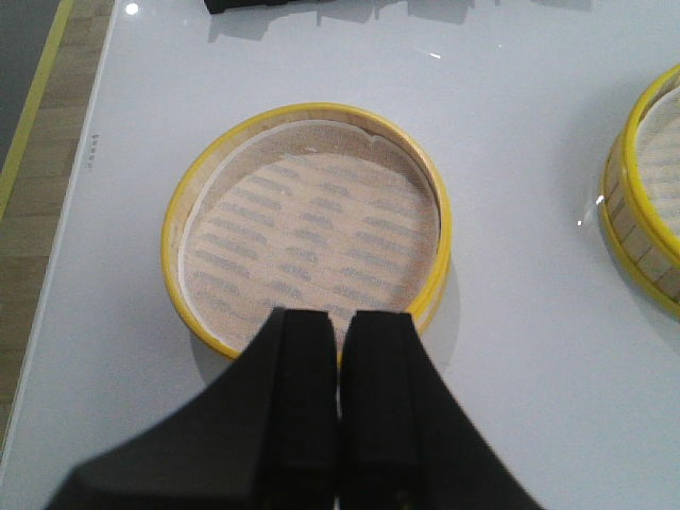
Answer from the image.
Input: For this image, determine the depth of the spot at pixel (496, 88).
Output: 0.491 m.
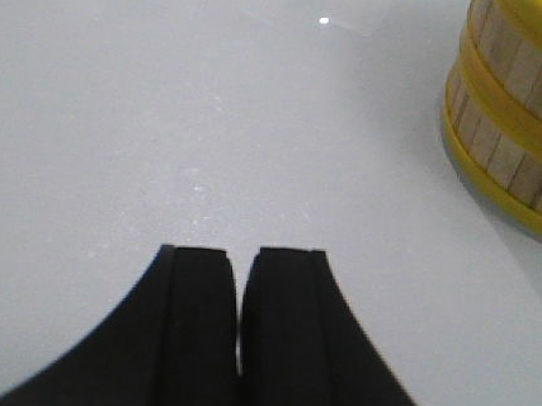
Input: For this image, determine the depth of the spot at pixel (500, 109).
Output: 0.361 m.
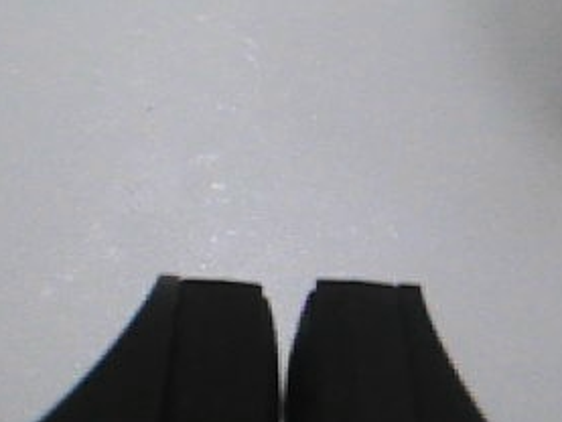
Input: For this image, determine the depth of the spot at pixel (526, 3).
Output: 0.476 m.
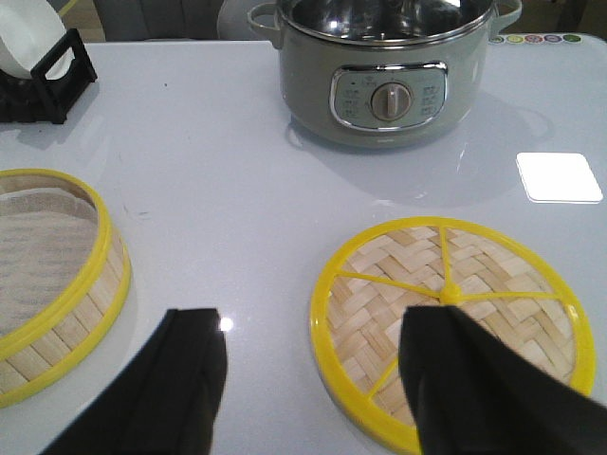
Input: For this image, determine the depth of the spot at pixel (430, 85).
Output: 0.474 m.
